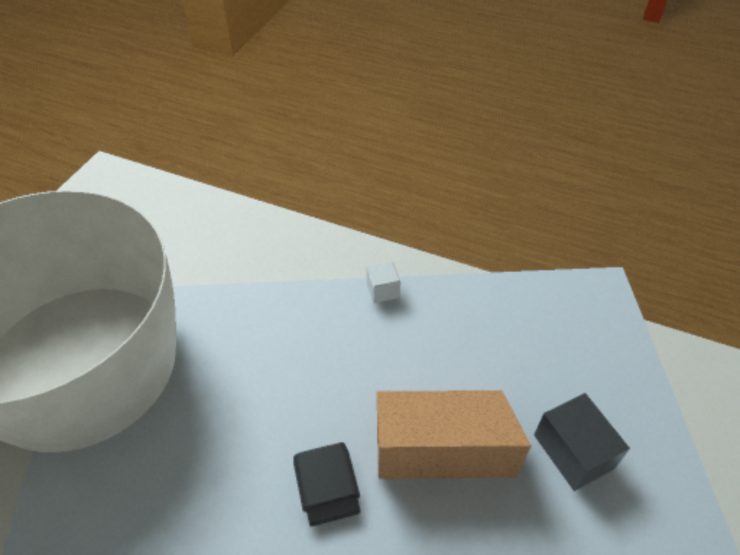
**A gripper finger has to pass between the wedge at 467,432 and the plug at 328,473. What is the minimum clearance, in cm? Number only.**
1.5

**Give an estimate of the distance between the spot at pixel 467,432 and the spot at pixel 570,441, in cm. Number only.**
6.8

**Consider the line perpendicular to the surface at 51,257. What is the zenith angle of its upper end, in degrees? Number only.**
79

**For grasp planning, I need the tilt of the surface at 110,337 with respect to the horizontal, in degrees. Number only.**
0

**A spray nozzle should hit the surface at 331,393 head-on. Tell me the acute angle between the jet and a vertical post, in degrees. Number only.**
0

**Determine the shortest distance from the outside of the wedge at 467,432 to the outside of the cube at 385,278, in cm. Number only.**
8.2

